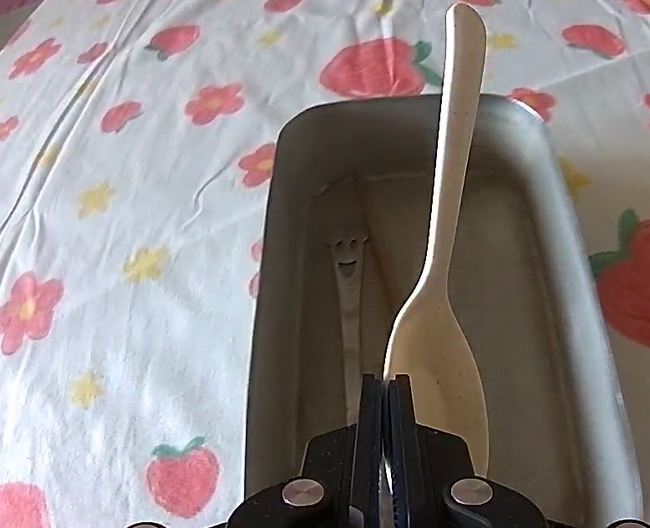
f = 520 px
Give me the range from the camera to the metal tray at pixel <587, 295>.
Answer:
16.6 cm
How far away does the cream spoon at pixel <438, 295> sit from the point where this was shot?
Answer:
14.4 cm
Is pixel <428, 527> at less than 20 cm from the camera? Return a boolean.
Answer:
true
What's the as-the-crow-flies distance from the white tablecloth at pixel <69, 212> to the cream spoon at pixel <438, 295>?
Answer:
26.1 cm
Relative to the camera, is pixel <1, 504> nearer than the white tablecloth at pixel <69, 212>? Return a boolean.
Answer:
true
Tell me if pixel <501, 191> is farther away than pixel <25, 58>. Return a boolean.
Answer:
false
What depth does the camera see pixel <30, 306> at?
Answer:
27.0 cm
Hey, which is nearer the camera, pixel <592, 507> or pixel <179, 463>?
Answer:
pixel <592, 507>
